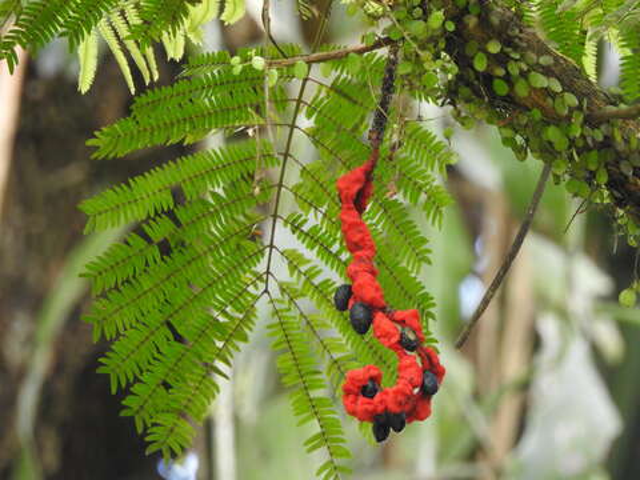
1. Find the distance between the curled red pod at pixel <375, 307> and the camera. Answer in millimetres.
The range from the camera to the curled red pod at pixel <375, 307> is 508 mm.
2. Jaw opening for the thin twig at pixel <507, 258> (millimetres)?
The thin twig at pixel <507, 258> has a width of 3 mm.
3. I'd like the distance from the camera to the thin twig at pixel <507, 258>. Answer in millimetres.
Along the camera's viewing axis, the thin twig at pixel <507, 258> is 578 mm out.
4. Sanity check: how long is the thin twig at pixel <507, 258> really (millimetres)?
Based on the photo, the length of the thin twig at pixel <507, 258> is estimated at 74 mm.
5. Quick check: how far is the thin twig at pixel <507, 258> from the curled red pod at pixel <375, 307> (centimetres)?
A string stretched from the thin twig at pixel <507, 258> to the curled red pod at pixel <375, 307> would measure 8.7 cm.
